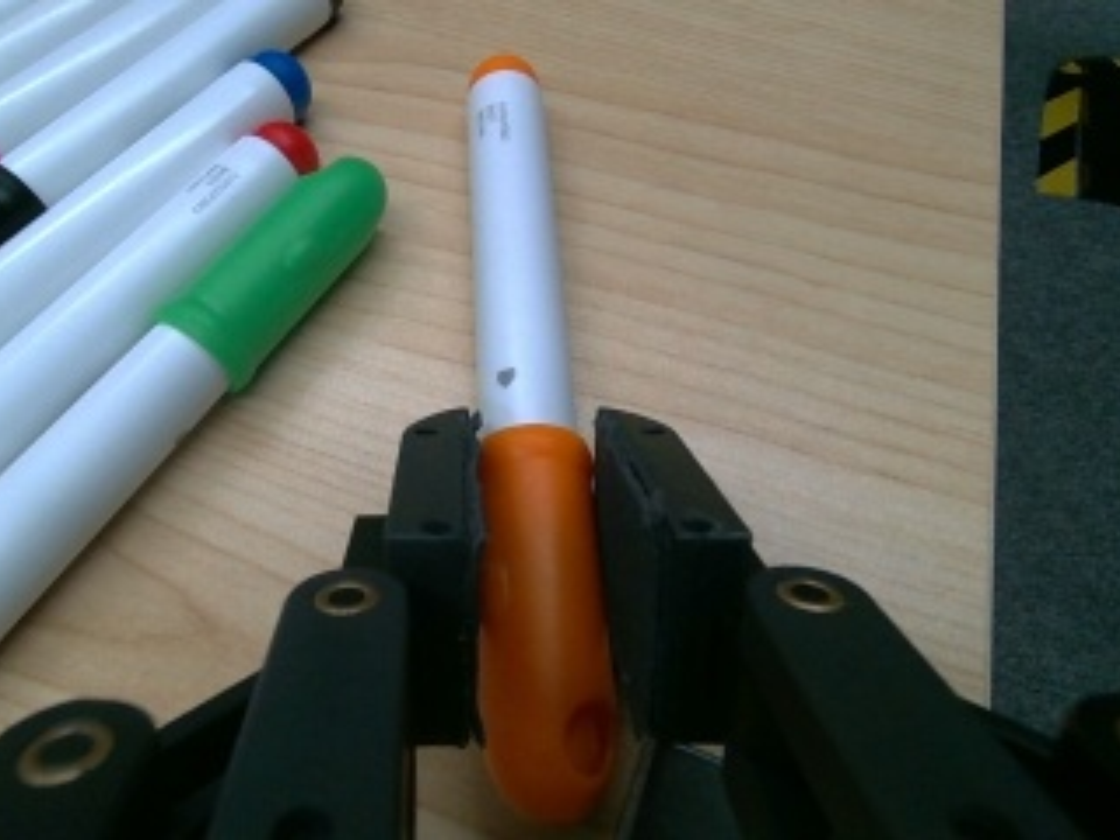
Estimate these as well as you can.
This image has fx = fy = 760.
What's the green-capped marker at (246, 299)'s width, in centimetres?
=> 1.6 cm.
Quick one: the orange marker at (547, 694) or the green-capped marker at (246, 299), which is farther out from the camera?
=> The green-capped marker.
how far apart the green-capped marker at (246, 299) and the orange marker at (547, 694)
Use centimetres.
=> 7.5 cm.
